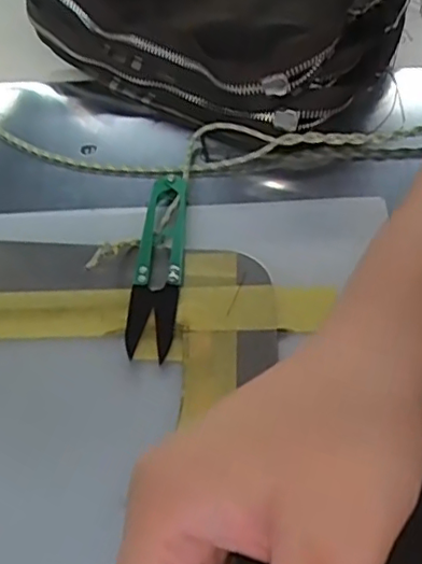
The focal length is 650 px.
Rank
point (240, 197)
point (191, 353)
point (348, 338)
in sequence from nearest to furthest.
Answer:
point (348, 338)
point (191, 353)
point (240, 197)

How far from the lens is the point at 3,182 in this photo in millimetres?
359

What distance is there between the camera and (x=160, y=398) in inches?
10.50

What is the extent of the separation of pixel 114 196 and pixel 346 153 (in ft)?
0.430

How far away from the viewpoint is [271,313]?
0.288 metres

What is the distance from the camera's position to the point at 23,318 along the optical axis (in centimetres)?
29.9

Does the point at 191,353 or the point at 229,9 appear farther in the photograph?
the point at 229,9

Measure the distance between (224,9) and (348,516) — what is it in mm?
316

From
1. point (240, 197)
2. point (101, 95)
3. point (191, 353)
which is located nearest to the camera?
point (191, 353)

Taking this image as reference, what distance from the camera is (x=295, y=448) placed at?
0.160m

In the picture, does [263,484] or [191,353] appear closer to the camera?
[263,484]

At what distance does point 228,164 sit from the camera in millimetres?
353

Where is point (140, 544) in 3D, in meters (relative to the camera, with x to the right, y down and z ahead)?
(-0.017, 0.063, 0.163)

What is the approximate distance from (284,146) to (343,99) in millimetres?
42

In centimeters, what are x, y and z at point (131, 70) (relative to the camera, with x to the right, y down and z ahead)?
(-4.9, -13.1, 39.6)

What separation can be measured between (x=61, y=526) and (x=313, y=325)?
0.416ft

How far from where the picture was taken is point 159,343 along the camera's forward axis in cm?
28.2

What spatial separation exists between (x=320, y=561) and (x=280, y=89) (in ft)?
0.840

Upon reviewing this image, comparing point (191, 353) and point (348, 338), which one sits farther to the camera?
point (191, 353)

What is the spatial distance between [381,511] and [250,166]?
227mm

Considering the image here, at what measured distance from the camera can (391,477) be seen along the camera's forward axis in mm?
162

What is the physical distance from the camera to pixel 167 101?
0.393 metres

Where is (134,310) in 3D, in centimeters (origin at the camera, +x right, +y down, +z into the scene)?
(-3.4, 1.2, 29.3)
